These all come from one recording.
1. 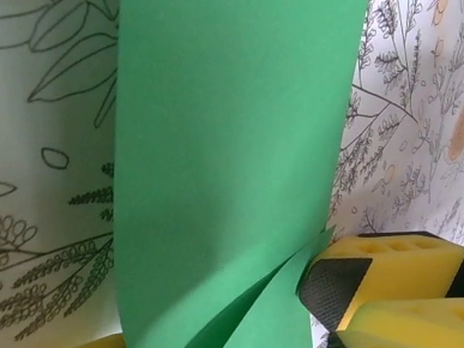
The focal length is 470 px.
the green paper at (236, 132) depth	3.7 in.
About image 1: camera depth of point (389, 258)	6.2 in.
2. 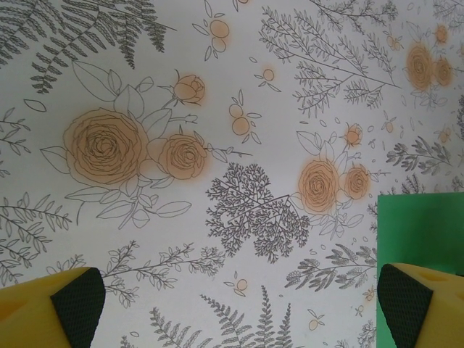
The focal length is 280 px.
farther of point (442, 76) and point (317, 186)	Point (442, 76).
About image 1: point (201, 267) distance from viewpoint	4.0 in.
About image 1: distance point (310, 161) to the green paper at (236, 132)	1.3 in.
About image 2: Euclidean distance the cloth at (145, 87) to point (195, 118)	1.3 in.
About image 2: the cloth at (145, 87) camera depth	6.1 in.
